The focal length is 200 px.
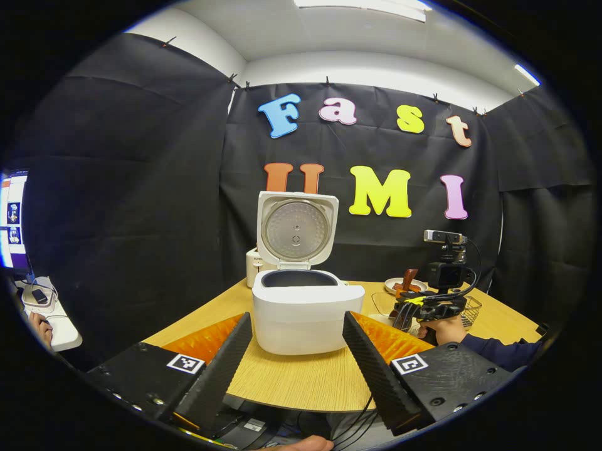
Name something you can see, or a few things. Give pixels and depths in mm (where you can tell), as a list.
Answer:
- white rice cooker [296,314]: 304 mm
- small side table [51,319]
- wooden spoon [407,280]

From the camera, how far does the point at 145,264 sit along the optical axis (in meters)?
0.62

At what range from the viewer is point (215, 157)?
912 millimetres

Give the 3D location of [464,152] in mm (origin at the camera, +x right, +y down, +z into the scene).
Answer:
(932, -485, 782)

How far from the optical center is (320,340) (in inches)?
12.68

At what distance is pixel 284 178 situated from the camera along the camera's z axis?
3.180ft

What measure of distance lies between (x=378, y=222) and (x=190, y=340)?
95.5cm

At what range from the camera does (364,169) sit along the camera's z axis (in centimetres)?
93.5

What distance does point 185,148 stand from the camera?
75.0 cm

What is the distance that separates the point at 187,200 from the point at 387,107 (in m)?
1.21

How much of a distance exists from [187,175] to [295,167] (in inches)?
20.92

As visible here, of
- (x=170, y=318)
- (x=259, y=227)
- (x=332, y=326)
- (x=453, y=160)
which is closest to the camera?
(x=332, y=326)

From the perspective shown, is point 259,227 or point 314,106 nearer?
point 259,227

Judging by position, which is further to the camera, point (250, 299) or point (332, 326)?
point (250, 299)

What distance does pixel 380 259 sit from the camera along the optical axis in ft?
3.03

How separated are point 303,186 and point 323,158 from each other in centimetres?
19.8

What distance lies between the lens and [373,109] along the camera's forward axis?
2.979ft

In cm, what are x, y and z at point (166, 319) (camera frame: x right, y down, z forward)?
(-62.9, 49.2, 67.1)
